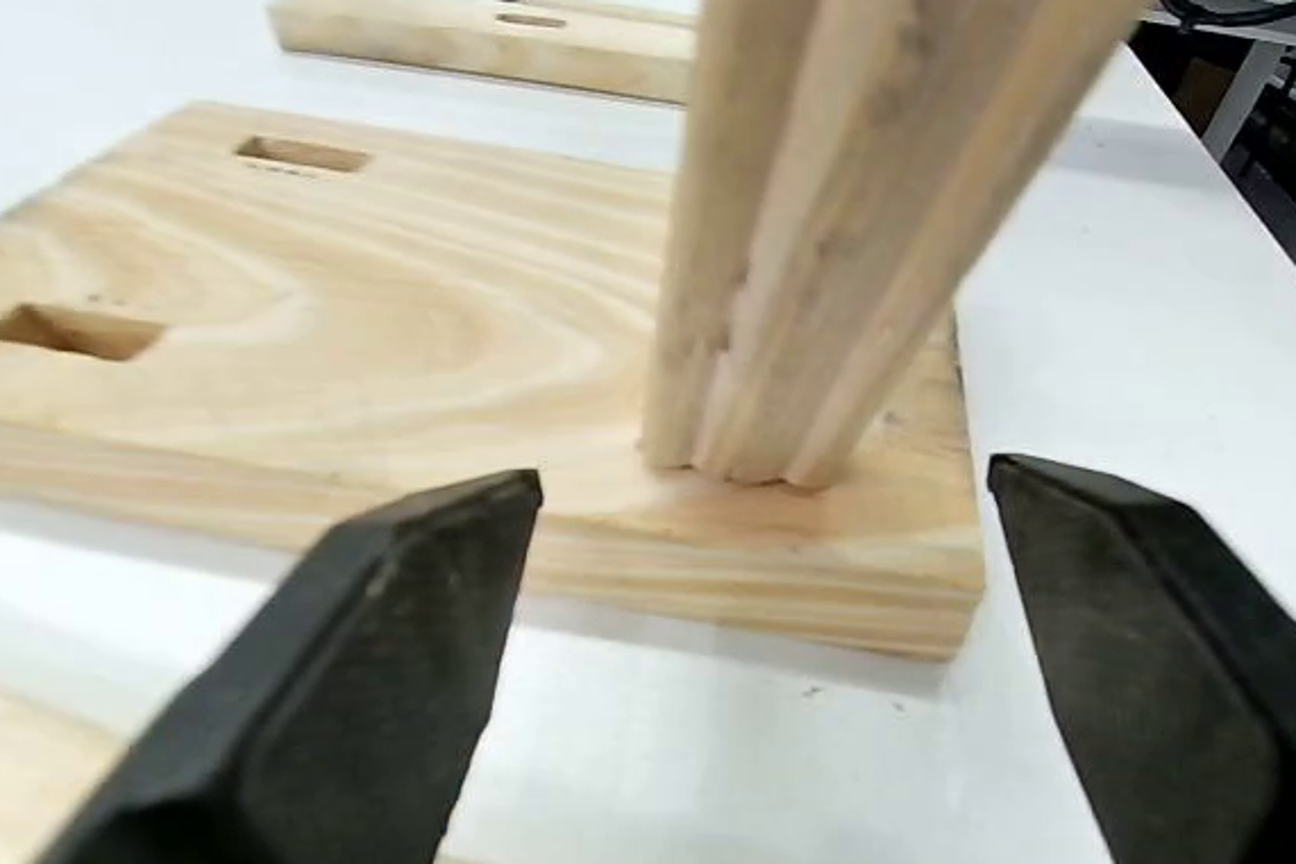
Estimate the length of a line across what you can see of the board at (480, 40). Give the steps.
Real size ≈ 3.5 cm
Opposite edges: (476, 73), (486, 2)
Apparent size = sqrt((486 - 476)^2 + (73 - 2)^2) = 72 px
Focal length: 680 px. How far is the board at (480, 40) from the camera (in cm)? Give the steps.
Distance = focal length * real size / apparent size = 680 * 3.5 / 72 = 33.1 cm
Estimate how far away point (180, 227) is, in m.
0.180
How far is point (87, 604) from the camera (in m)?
0.134
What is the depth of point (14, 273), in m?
0.161
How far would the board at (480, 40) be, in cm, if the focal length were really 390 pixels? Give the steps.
Distance = focal length * real size / apparent size = 390 * 3.5 / 72 = 19.0 cm
